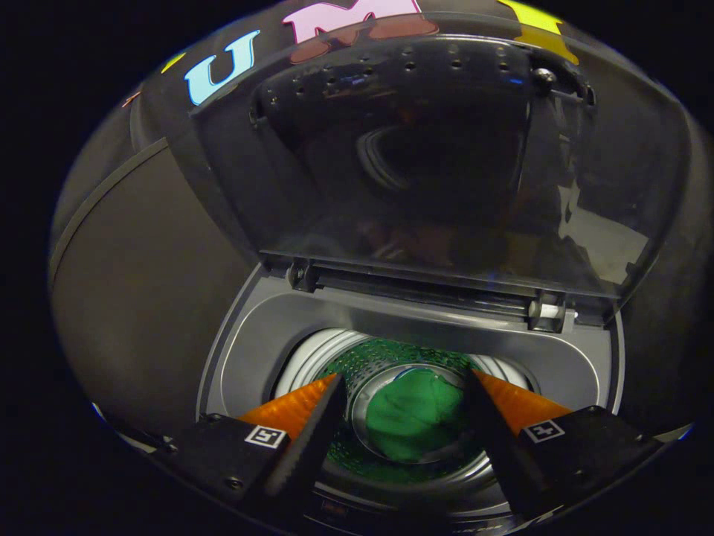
What distance separates the lid seen at (435, 172) from the camera? A rough figure will do. Answer in a sentence.
Answer: From the viewpoint of this photo, the lid seen at (435, 172) is 12 cm away.
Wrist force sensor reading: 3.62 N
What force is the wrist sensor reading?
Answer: The wrist force sensor reads 3.62 N.
Quick check: how far is point (562, 187) from the lid seen at (435, 172)? A rough figure will do. Answer in a sentence.
Answer: The straight-line distance between point (562, 187) and the lid seen at (435, 172) is 7 cm.
Can you tell how far point (387, 297) is from the camera? A rough figure will do. Answer in a sentence.
Answer: The z-distance from the camera to point (387, 297) is 21 cm.
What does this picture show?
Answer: It shows a wide-angle view of a two-jawed gripper held over the open top of a machine with a round drum.
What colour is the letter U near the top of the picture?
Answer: The letter U is light blue.
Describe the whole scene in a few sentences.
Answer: A gripper with two dark and orange jaws reaches towards the round opening of a top-loading machine that looks like a small washing machine. Its dark see-through lid is raised, and something green lies inside the drum. Colourful letters show along the top of the view, and the edges of the picture are black.
